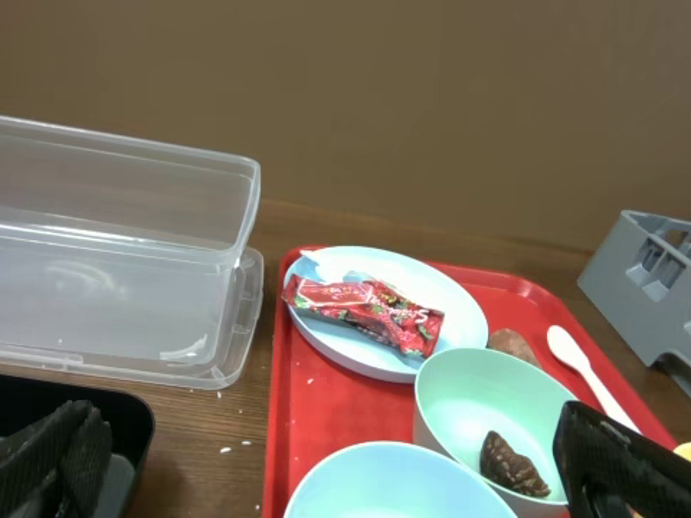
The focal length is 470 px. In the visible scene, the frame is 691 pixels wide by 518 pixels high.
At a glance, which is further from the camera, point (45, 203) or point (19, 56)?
point (19, 56)

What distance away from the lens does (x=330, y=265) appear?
1.541ft

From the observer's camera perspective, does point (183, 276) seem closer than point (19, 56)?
Yes

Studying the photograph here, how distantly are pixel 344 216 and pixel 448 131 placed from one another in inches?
6.56

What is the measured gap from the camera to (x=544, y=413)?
12.54 inches

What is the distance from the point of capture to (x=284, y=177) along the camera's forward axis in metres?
0.596

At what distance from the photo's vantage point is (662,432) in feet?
1.166

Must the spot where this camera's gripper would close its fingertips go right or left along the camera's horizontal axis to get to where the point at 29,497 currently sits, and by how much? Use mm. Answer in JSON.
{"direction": "left", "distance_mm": 46}

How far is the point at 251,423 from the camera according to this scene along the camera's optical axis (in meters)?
0.299

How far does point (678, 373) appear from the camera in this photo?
440 mm

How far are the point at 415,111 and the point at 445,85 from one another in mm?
45

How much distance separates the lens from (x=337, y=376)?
0.349 m

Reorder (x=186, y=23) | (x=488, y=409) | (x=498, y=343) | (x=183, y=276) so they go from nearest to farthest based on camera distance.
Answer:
(x=183, y=276) < (x=488, y=409) < (x=498, y=343) < (x=186, y=23)

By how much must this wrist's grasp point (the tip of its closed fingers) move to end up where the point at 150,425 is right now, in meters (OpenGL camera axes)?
(-0.098, -0.052, -0.143)

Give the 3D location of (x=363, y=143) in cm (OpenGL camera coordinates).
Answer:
(2.2, 14.4, -58.1)

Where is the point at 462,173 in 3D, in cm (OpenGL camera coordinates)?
(15.2, 11.1, -61.2)

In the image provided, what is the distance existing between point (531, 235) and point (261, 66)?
427 mm

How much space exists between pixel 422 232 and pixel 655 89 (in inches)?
12.94

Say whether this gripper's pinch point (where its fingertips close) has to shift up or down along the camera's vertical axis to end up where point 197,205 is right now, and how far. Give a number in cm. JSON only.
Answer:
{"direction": "up", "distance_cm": 8.4}

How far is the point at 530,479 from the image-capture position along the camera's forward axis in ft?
0.933

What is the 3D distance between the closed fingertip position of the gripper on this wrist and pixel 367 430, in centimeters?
23.1

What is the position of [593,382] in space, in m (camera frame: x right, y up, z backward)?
(0.209, -0.103, -0.396)

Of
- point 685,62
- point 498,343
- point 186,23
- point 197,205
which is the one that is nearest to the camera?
point 498,343

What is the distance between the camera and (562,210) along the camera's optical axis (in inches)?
25.62

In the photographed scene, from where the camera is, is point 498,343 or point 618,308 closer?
point 498,343

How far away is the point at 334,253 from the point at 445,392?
19.3 cm

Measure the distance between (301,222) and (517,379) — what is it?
0.319 m
